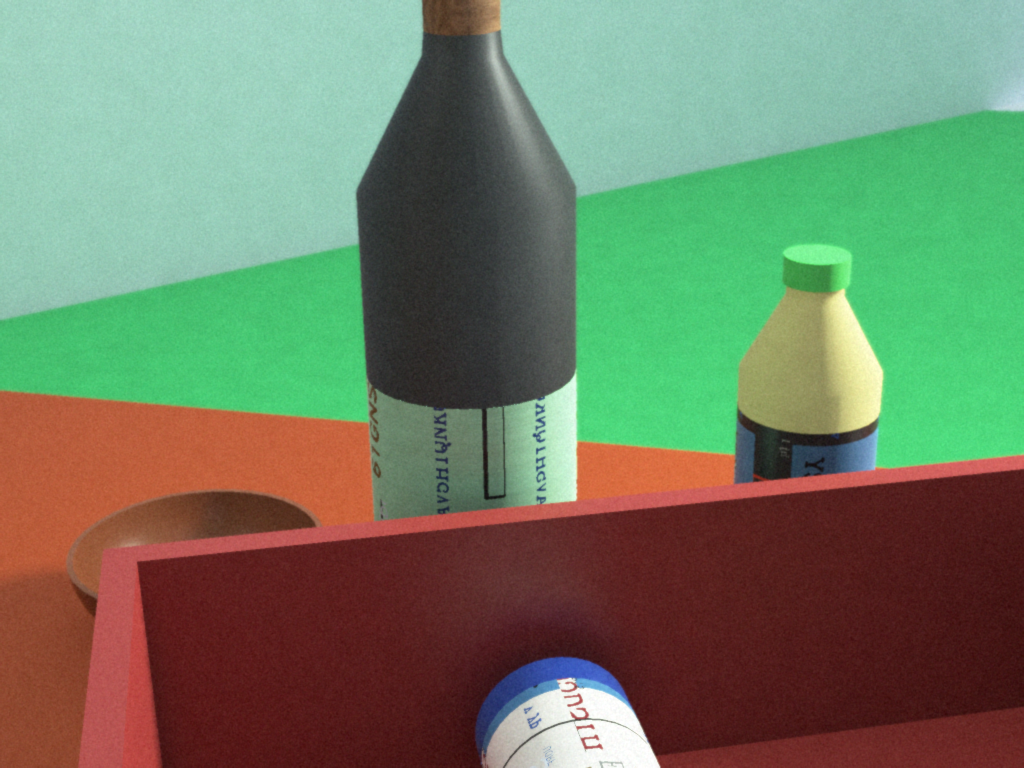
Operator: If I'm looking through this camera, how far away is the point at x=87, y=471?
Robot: About 90.8 cm.
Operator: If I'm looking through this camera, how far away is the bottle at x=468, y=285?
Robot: About 57.4 cm.
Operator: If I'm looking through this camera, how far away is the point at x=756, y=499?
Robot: About 59.7 cm.
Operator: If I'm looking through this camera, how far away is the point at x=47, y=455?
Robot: About 93.0 cm.
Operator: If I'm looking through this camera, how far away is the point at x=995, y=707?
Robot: About 66.0 cm.
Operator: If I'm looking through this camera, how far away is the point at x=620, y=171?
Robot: About 395.2 cm.
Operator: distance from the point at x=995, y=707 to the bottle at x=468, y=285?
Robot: Somewhere around 30.2 cm.
